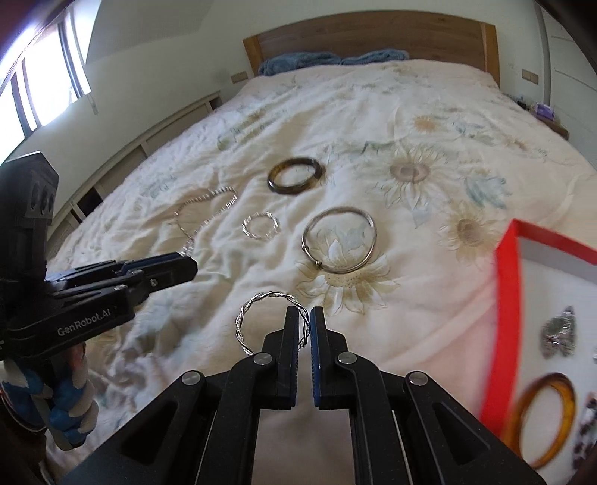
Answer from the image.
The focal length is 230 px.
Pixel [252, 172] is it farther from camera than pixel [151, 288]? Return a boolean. True
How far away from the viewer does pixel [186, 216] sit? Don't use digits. Twenty-nine centimetres.
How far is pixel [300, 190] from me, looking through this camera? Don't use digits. Twenty-eight centimetres.
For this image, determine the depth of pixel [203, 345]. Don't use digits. Seventeen centimetres.
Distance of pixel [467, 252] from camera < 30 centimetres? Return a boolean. True
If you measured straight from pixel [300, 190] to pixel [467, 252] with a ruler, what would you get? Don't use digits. Twenty centimetres.
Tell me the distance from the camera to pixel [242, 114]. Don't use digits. Seventy centimetres.
